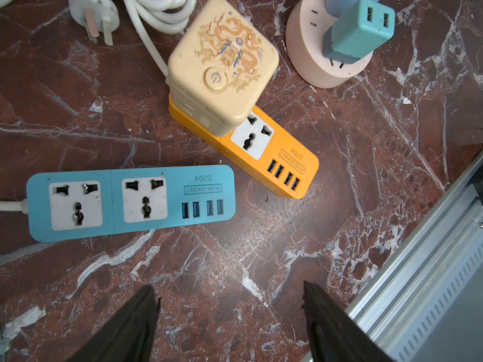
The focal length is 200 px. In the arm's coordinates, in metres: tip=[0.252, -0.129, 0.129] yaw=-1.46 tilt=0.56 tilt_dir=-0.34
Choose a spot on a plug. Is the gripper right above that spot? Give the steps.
Plug: pixel (95, 14)
Going straight down, the gripper lands at: (199, 235)
Offset right in the picture ≈ -0.088 m
Offset up in the picture ≈ 0.179 m
Picture right, in the arm's axes = (cos(yaw), sin(yaw)) = (cos(-1.46), sin(-1.46)) = (0.111, -0.994)
Picture up, in the arm's axes = (-sin(yaw), cos(yaw)) = (0.994, 0.111)
Move = offset right × picture right + offset up × picture up = -0.088 × (0.111, -0.994) + 0.179 × (0.994, 0.111) = (0.168, 0.107) m
New position = tip + move = (0.252, -0.129) + (0.168, 0.107) = (0.420, -0.022) m
Length of the move = √(0.168² + 0.107²) = 0.199 m
Lined up (within 0.02 m)? 0.199 ≥ 0.02, so no
